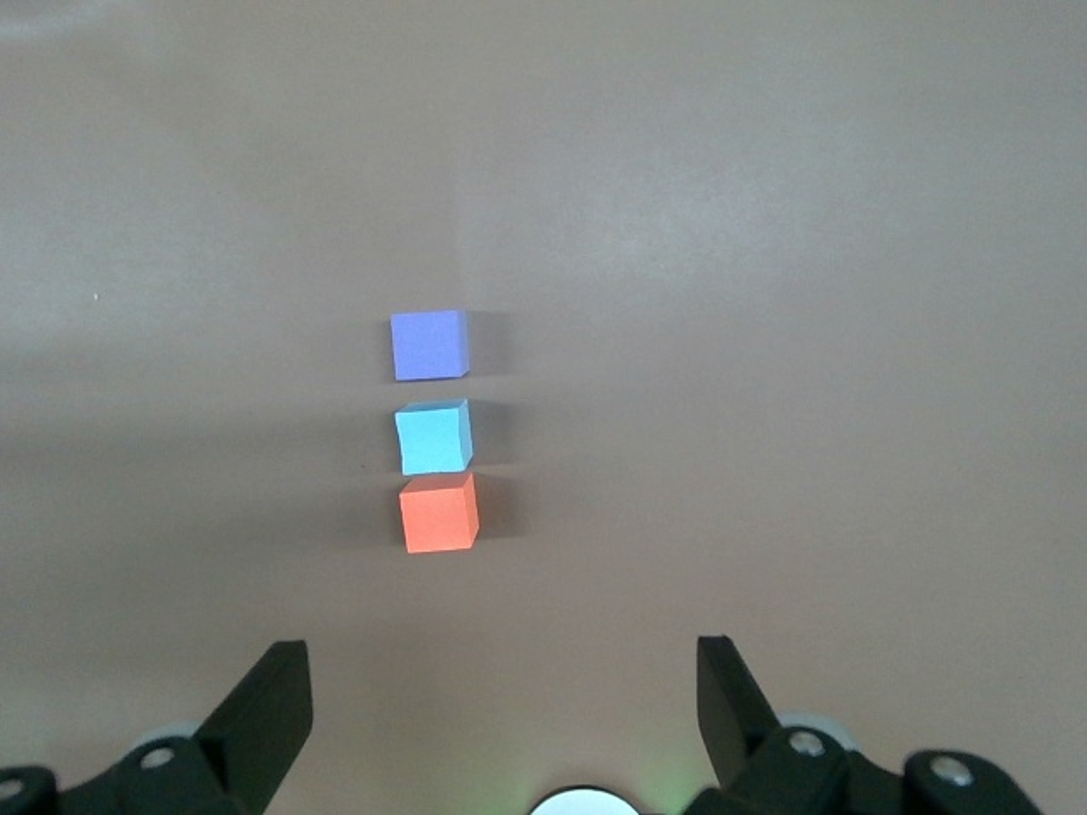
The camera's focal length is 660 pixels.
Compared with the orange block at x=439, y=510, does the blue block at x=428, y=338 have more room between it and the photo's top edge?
no
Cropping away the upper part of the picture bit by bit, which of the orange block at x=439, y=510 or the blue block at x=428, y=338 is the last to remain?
the orange block
